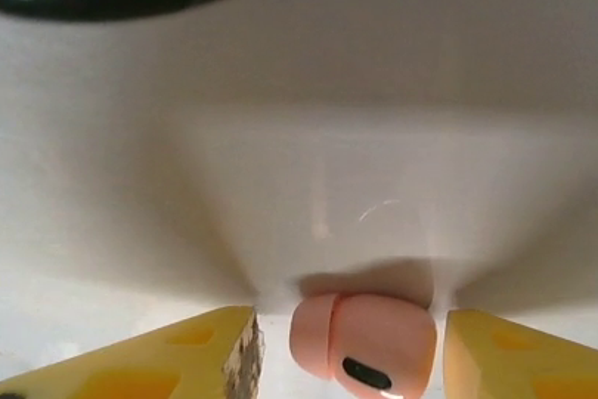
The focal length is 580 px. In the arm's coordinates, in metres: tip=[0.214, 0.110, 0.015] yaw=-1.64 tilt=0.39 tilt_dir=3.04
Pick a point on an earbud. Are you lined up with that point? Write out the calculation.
Earbud: at (365, 348)
Spot straight below the gripper: (352, 312)
Error right in the image ≈ 0.002 m
Error up in the image ≈ 0.012 m, after correcting for the viewing angle (in raw pixels, the point is below the landing spot)
Image right, in the arm's axes = (cos(yaw), sin(yaw)) = (cos(-1.64), sin(-1.64)) = (-0.069, -0.998)
Image up, in the arm's axes = (-sin(yaw), cos(yaw)) = (0.998, -0.069)
Move = error right * image right + error up * image up = 0.002 * (-0.069, -0.998) + 0.012 * (0.998, -0.069) = (0.012, -0.003) m
Target = tip + move = (0.214, 0.110) + (0.012, -0.003) = (0.226, 0.107) m
Length of the move = sqrt(0.012^2 + (-0.003)^2) = 0.012 m
Lined up (within 0.02 m)? 0.012 < 0.02, so yes
